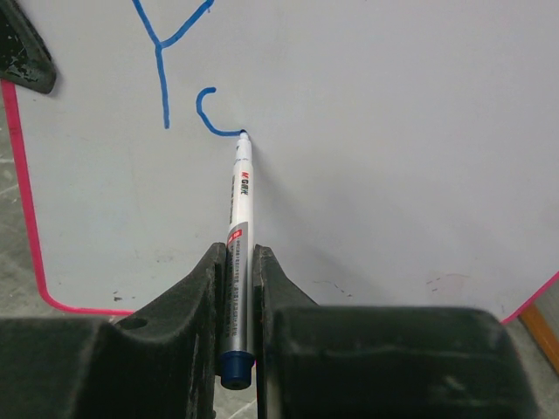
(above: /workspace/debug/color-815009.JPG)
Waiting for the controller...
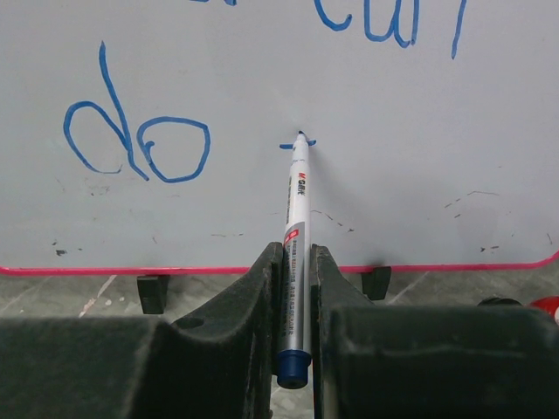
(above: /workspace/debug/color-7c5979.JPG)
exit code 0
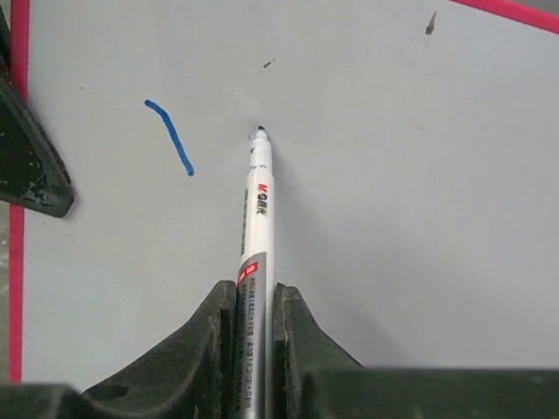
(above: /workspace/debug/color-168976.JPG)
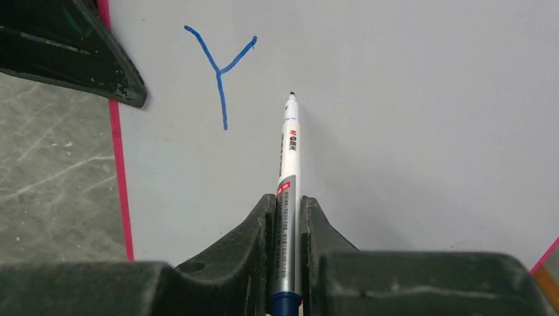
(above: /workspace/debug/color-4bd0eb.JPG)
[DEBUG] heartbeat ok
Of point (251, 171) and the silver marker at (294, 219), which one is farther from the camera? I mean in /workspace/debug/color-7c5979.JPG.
point (251, 171)

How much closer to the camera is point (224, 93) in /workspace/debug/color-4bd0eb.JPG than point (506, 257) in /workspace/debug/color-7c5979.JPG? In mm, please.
46

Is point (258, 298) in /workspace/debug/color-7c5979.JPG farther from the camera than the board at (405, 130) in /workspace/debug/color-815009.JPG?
no

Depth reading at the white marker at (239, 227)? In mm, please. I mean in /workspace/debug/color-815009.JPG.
153

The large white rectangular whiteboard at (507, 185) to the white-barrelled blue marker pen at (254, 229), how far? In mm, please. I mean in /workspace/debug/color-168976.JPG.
135

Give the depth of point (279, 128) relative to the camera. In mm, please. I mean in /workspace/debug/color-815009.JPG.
210

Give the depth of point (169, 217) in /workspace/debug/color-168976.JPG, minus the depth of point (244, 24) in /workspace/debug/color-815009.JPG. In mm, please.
57

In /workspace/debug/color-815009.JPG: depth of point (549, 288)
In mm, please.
462

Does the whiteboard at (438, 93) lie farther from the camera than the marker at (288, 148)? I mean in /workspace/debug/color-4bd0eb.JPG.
yes

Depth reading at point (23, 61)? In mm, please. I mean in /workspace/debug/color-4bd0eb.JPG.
199

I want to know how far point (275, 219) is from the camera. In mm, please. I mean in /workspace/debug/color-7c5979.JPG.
242

